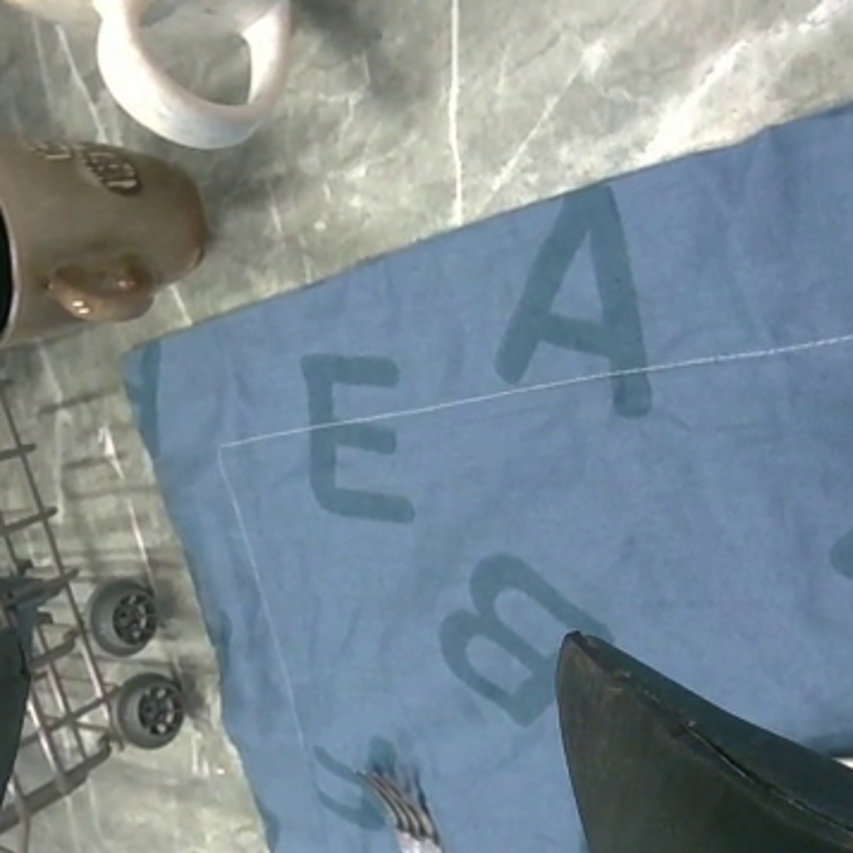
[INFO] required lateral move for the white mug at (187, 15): Left.
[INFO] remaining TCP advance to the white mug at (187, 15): 18.9 centimeters.
